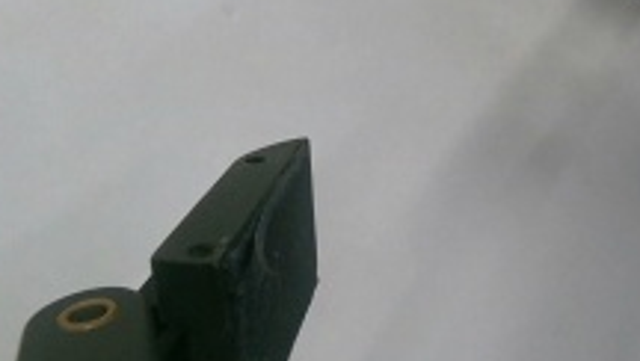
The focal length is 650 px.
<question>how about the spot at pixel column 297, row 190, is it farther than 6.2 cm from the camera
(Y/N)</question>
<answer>Y.</answer>
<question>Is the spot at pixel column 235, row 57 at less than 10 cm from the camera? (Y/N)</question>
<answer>N.</answer>
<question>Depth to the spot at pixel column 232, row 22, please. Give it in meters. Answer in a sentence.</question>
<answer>The spot at pixel column 232, row 22 sits 0.24 m from the camera.</answer>
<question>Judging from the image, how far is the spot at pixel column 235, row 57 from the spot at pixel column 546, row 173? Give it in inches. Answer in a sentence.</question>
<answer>As the crow flies, the spot at pixel column 235, row 57 to the spot at pixel column 546, row 173 is 5 in.</answer>
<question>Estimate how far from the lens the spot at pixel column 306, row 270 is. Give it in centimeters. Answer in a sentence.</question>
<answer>Looking through the camera, the spot at pixel column 306, row 270 is about 11 cm away.</answer>
